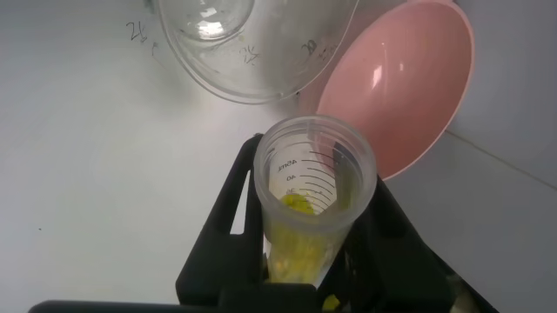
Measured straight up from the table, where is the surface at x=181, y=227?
Approximately 0mm
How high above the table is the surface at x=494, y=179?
Approximately 79mm
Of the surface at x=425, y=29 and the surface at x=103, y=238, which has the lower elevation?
The surface at x=103, y=238
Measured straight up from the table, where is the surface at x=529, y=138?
Approximately 100mm
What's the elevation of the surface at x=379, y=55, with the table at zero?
Approximately 24mm
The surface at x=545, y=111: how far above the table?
Approximately 105mm
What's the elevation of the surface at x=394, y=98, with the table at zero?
Approximately 29mm
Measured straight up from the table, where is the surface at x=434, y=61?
Approximately 50mm
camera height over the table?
Approximately 220mm
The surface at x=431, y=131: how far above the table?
Approximately 69mm
